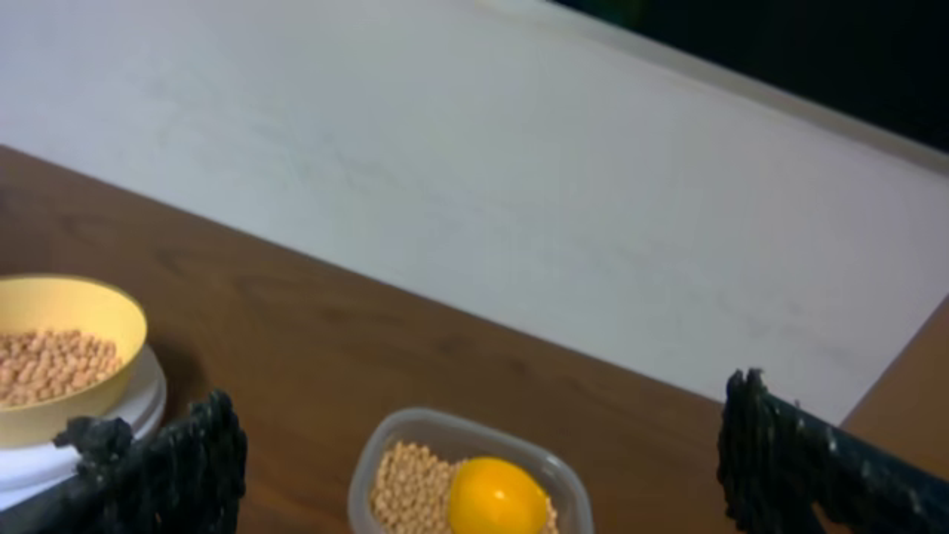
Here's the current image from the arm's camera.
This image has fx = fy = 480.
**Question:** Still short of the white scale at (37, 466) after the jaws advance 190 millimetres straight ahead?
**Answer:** No

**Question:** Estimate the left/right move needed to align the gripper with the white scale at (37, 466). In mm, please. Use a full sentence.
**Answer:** The lateral offset of the white scale at (37, 466) from the gripper fingertips is 245 millimetres to the left.

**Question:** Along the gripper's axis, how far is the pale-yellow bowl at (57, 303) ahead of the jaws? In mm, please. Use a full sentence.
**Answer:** The forward offset of the pale-yellow bowl at (57, 303) from the gripper's fingertips along the gripper's pointing direction is 218 millimetres.

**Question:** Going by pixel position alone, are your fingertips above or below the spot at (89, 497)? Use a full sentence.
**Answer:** The fingertips appear above the spot at (89, 497) in the shot.

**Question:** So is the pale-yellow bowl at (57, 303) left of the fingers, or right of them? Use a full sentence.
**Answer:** Aligning the TCP with the pale-yellow bowl at (57, 303) requires a shift to the left.

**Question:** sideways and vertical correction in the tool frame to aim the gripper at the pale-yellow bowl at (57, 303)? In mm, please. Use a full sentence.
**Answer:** In the end effector's frame, pointing the fingers straight at the pale-yellow bowl at (57, 303) calls for a shift of 291 millimetres to the left and 92 millimetres down.

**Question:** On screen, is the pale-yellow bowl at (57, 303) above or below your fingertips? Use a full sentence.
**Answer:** In the photo, the pale-yellow bowl at (57, 303) is above the fingertips.

